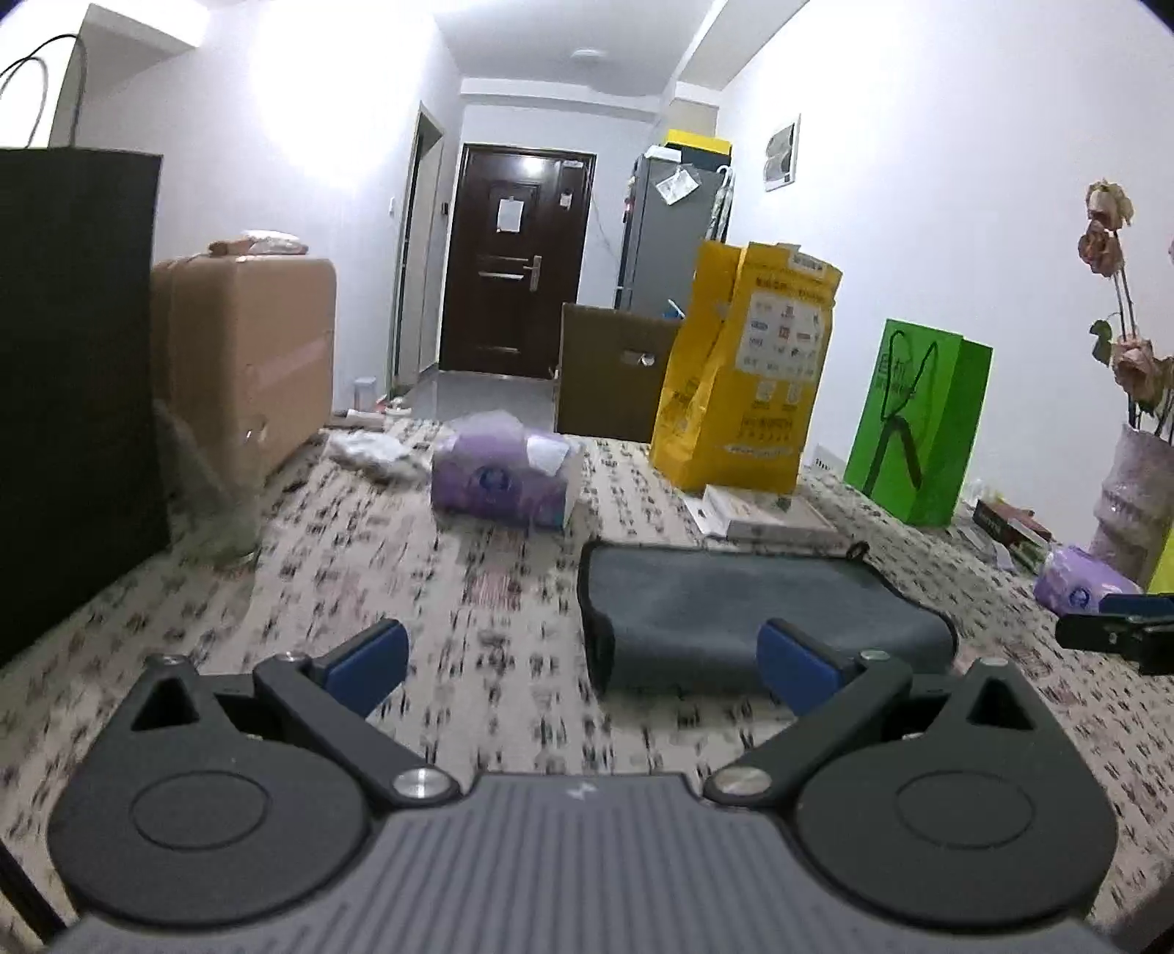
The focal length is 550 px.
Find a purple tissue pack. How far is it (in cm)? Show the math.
Location: (507, 472)
Endpoints: (497, 520), (517, 420)
Size in pixels = sqrt((517 - 497)^2 + (520 - 420)^2) = 102 px
True size: about 9.7 cm
Distance from the camera = focal length * true size / size in pixels = 550 * 9.7 / 102 = 52.3 cm
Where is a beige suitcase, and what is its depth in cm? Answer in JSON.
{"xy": [242, 332], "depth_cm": 40.1}
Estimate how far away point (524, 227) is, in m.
4.382
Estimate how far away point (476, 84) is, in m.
3.739
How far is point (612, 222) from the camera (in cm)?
434.7
